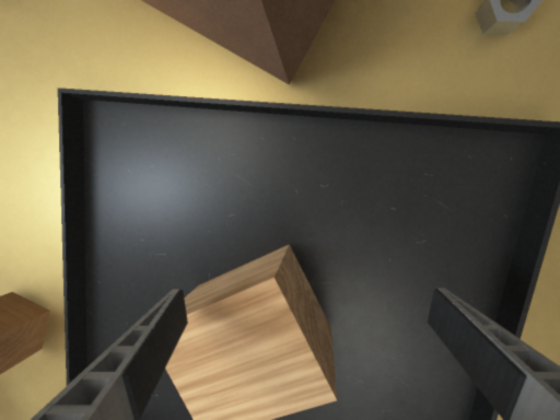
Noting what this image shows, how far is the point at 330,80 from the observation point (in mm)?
132

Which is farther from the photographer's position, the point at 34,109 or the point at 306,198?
the point at 34,109

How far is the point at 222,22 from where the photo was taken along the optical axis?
10.4 centimetres

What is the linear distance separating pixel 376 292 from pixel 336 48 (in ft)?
0.46

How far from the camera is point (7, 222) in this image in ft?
0.60

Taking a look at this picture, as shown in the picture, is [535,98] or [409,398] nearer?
[535,98]

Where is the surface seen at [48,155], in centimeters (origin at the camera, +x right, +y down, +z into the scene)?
(-16.4, -3.8, 16.9)

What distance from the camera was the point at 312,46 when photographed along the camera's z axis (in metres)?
0.13

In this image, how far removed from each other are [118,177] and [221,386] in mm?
139

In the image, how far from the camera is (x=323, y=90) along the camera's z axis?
5.26 inches

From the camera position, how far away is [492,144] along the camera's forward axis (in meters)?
0.12

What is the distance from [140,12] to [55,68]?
71 millimetres

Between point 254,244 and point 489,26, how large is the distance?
0.16m

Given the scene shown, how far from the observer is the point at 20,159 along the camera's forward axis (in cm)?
17.3

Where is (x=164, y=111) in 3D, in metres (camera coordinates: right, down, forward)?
(-0.071, -0.061, 0.147)

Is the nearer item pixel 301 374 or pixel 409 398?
pixel 301 374

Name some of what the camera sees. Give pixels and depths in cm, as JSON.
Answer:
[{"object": "block", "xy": [255, 345], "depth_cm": 10.3}, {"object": "nut", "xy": [502, 20], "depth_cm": 10.8}, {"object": "tray", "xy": [337, 213], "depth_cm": 13.9}]

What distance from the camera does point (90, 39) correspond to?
0.15m
